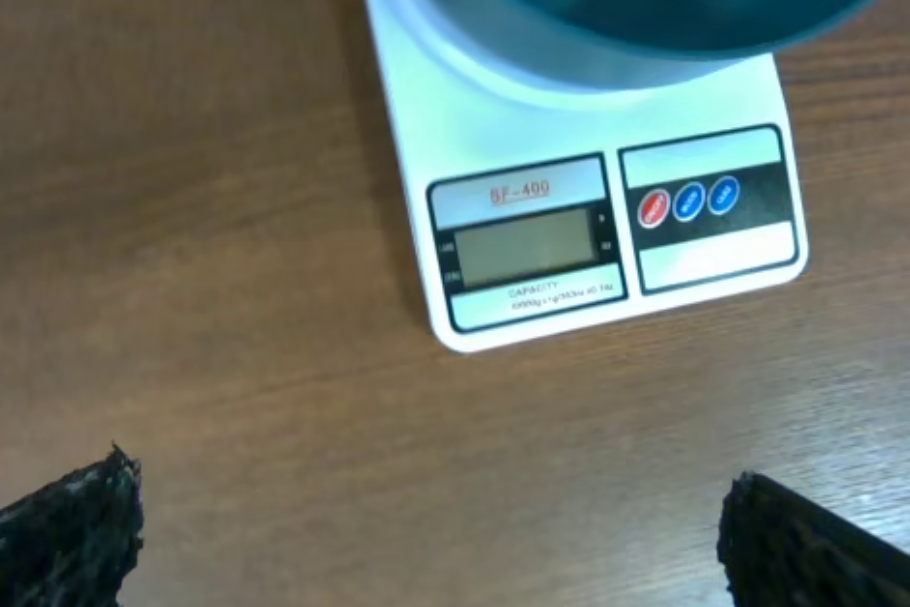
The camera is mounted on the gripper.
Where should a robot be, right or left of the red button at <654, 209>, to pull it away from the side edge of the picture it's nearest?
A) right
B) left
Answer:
B) left
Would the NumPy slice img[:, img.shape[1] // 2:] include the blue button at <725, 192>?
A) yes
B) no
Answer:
A) yes
